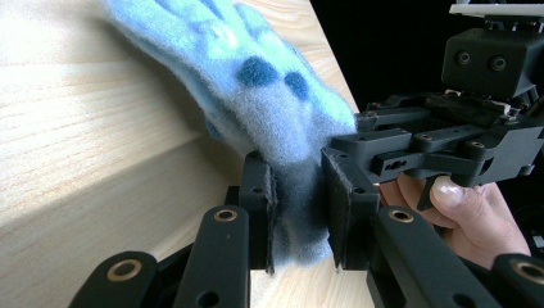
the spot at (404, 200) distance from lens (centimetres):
19
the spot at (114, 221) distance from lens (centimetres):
9
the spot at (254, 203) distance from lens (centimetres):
7
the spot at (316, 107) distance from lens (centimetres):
10
